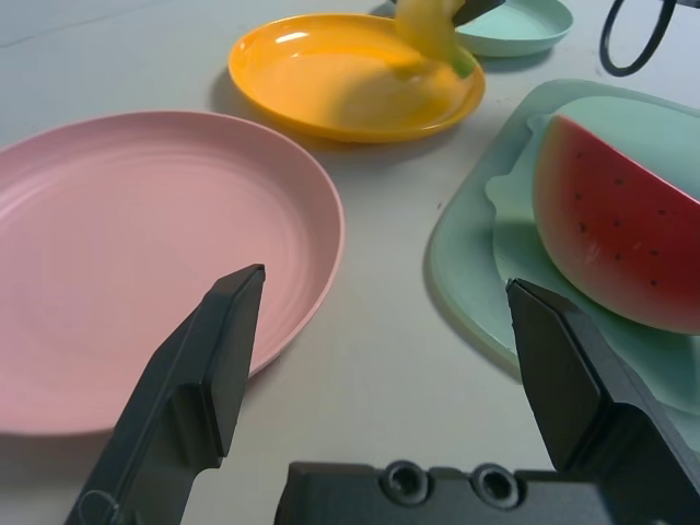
Of the two, the watermelon at (618,234) and the pink plate at (143,252), which is closest to the camera? The watermelon.
depth of point (187,69)
Answer in cm. Round it. Say it as you would aloud. Thirty-six centimetres.
Length of the straight line joining the watermelon at (618,234) and the pink plate at (143,252)? Answer in cm. Round it. Say it as you would aloud. Twenty-four centimetres.
What is the distance between the camera and point (115,161)? Answer in cm. Round it. Say it as you would aloud. Twenty-six centimetres.
